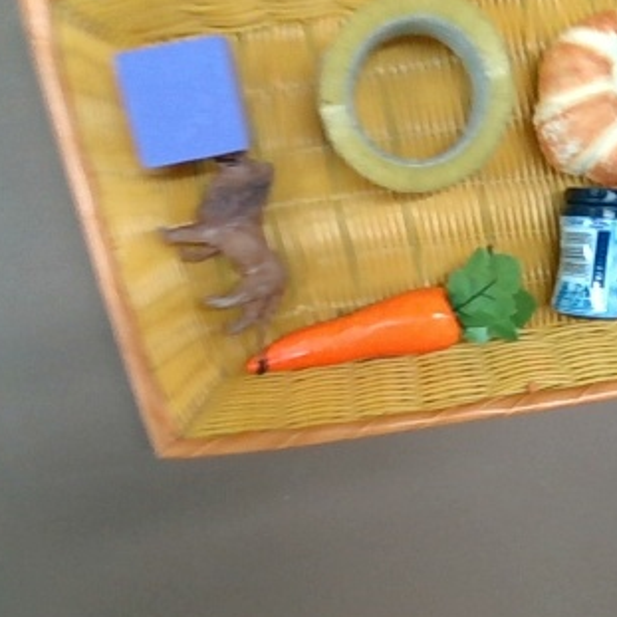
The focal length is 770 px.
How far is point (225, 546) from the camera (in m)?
0.56
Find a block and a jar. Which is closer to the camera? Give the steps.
Block: pixel (181, 102), depth ≈ 41.5 cm
Jar: pixel (600, 252), depth ≈ 46.0 cm
Compare the depths: 41.5 < 46.0
Closer: block
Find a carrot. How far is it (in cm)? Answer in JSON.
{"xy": [379, 330], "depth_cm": 49.0}
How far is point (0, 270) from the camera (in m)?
0.51
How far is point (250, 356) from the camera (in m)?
0.51
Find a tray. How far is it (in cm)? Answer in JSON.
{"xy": [159, 308], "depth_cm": 47.5}
